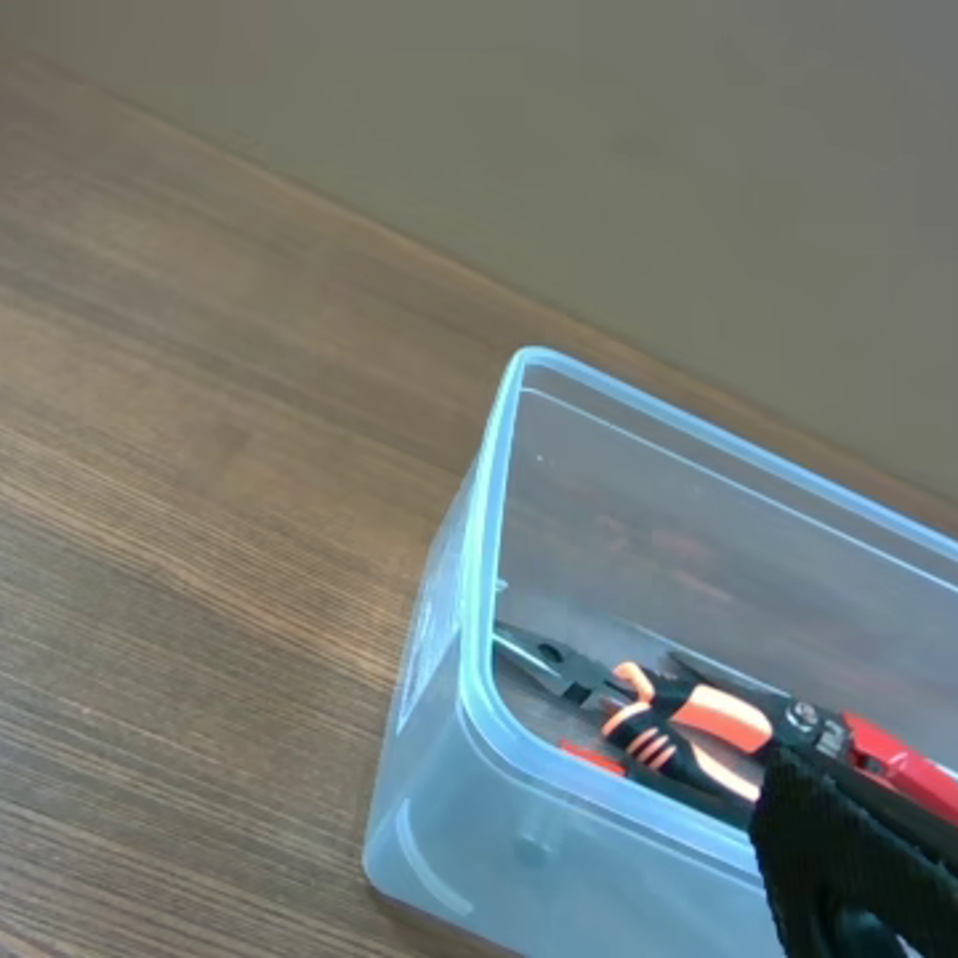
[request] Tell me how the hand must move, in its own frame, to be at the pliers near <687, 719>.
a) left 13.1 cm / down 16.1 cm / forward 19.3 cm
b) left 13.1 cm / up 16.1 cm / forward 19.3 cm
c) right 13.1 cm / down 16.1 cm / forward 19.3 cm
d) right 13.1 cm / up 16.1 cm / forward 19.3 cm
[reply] c) right 13.1 cm / down 16.1 cm / forward 19.3 cm
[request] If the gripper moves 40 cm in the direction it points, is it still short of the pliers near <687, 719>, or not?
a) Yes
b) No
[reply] b) No
